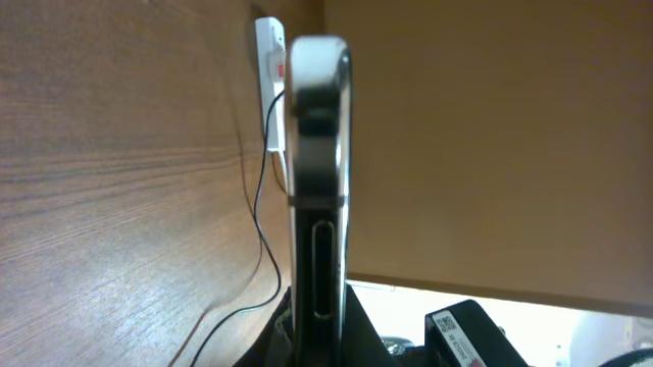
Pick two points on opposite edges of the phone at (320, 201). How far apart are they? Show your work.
Real span ≈ 1.1 cm
Opposite edges: (289, 201), (348, 201)
Span in pixels = 348 - 289 = 59 px
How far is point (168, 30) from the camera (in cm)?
33.6
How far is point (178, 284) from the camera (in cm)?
34.4
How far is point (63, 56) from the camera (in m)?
0.237
